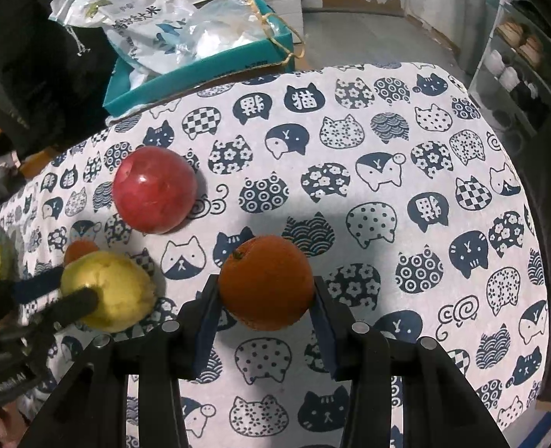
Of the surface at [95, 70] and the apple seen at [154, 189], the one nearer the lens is the apple seen at [154, 189].
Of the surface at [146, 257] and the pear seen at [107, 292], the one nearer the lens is the pear seen at [107, 292].
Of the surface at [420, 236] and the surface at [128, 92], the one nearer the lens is the surface at [420, 236].
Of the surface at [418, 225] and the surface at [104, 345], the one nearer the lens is the surface at [104, 345].
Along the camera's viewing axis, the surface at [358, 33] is 88 cm out.
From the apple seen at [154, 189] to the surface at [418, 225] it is 20 cm.
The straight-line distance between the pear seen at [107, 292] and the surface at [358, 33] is 138 cm.
